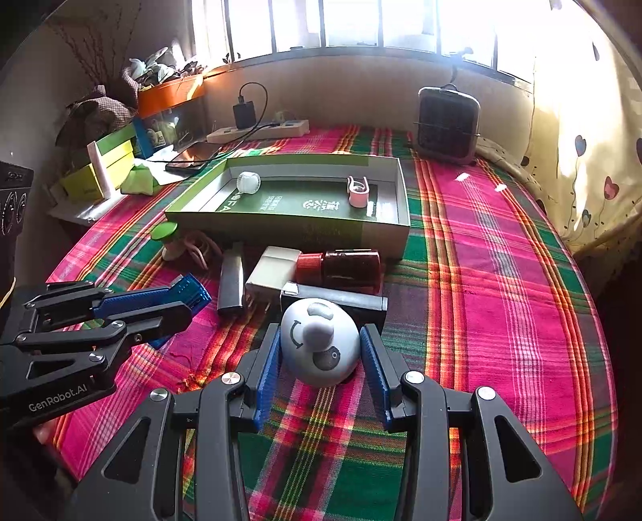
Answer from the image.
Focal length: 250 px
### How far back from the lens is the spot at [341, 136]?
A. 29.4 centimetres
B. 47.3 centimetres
B. 47.3 centimetres

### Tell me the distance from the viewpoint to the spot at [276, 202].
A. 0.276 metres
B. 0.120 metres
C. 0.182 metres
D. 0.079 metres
A. 0.276 metres

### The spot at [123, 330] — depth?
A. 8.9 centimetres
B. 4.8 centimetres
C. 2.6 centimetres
A. 8.9 centimetres

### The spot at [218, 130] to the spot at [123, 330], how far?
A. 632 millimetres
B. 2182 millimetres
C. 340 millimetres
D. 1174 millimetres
A. 632 millimetres

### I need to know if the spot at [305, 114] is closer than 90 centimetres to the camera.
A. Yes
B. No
A. Yes

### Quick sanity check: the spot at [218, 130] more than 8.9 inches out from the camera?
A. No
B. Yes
B. Yes

